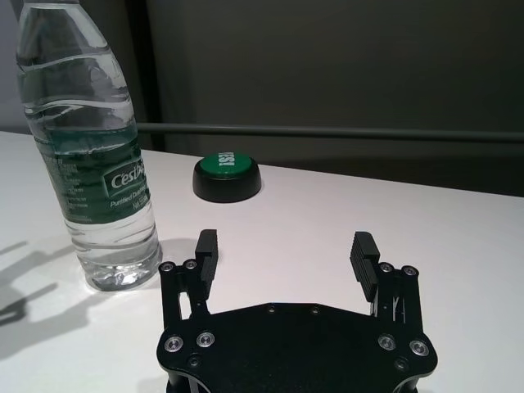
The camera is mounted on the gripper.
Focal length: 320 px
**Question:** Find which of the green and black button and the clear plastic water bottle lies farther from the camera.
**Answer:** green and black button

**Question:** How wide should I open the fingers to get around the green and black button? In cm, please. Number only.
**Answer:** 8.1

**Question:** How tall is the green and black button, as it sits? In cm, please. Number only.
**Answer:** 4.1

